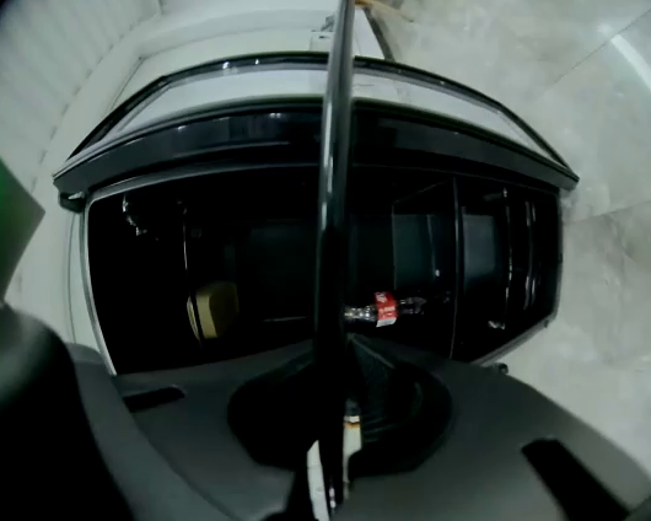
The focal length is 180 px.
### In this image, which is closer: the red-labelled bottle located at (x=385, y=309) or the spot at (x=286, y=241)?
red-labelled bottle located at (x=385, y=309)

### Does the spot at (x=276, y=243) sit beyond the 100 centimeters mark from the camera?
No.

